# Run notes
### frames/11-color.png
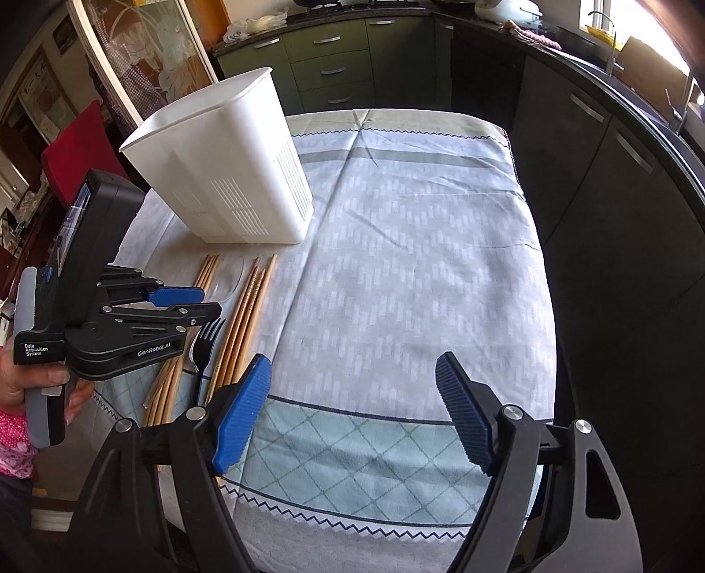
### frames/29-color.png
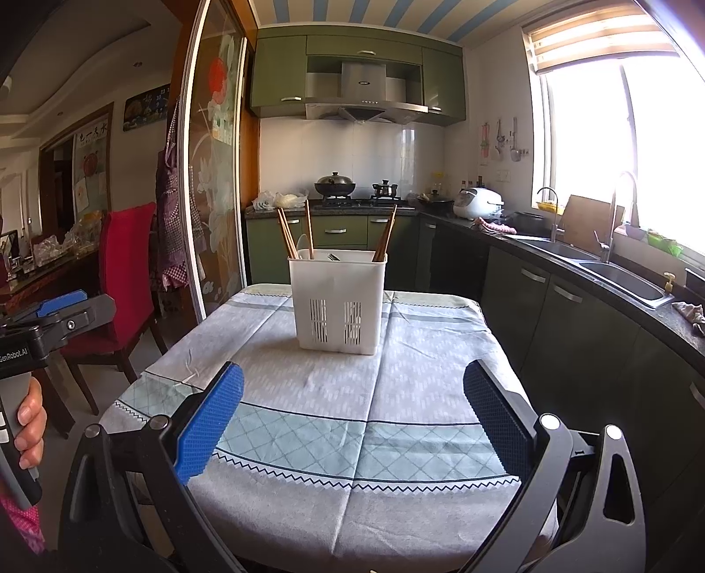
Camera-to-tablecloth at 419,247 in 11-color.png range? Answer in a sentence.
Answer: I'd estimate 23.6 centimetres.
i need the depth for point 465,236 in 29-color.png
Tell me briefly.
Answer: Estimated at 132.6 centimetres.
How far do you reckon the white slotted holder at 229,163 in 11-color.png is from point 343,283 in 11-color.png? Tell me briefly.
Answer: About 13.4 centimetres, straight-line.
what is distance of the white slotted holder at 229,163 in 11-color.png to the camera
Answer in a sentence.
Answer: Its depth is about 16.3 centimetres.
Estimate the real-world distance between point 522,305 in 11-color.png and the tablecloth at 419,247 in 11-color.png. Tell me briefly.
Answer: About 10.6 centimetres.
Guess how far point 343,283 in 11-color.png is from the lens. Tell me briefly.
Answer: Around 23.2 centimetres.
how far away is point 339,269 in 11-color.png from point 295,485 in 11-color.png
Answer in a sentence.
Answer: My estimate is 18.4 centimetres.
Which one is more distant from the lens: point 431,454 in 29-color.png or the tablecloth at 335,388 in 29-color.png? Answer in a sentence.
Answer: The tablecloth at 335,388 in 29-color.png is more distant.
